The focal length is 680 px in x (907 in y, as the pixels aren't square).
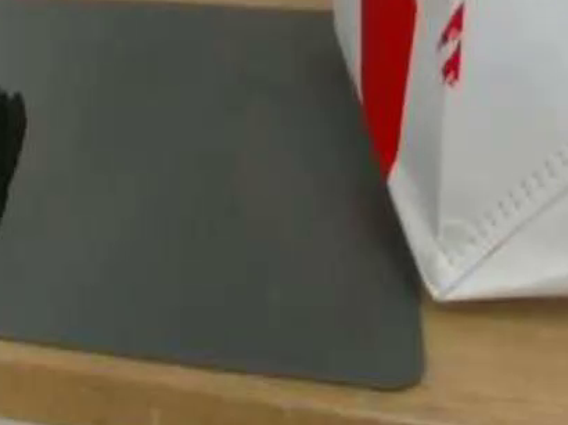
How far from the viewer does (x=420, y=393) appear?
0.22m

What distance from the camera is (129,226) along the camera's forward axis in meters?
0.29

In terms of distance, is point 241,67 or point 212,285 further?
point 241,67

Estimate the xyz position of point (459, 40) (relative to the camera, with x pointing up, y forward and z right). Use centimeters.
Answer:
(4.5, 23.1, 6.0)

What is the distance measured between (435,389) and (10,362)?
0.14 metres

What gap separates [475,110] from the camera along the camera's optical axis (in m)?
0.24

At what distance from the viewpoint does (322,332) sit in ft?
0.79

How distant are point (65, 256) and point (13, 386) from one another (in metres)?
0.05

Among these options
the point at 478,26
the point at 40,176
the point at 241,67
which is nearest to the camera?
the point at 478,26

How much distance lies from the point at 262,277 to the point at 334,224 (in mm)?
44

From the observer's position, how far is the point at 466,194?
0.24 metres

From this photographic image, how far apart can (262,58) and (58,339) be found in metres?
0.26

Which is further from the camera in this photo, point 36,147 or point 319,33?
point 319,33

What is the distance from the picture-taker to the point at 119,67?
0.45 meters

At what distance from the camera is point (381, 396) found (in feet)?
0.71

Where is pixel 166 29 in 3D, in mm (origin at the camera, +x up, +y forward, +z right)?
(107, 512, -91)

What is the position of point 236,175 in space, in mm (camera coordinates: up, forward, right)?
(15, 331, -24)

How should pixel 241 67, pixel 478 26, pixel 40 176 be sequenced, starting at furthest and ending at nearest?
pixel 241 67, pixel 40 176, pixel 478 26

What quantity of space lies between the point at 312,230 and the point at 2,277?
12.6 cm

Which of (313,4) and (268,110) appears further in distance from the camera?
(313,4)

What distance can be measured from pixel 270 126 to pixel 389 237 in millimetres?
112

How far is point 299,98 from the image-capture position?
40.5cm

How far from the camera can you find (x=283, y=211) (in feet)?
0.99
